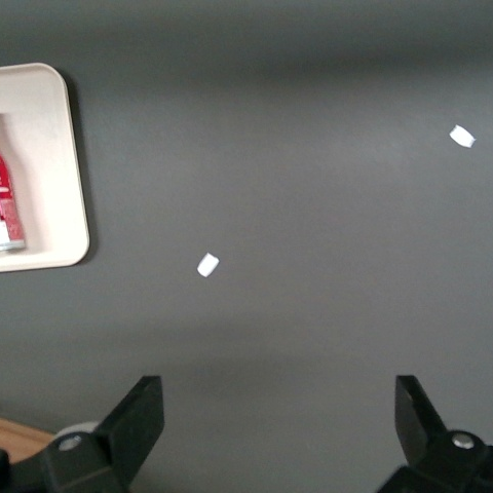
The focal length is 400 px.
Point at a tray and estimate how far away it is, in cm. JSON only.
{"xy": [57, 155], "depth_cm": 54.0}
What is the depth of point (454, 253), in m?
0.536
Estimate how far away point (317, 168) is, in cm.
53.3
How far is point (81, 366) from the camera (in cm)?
56.2
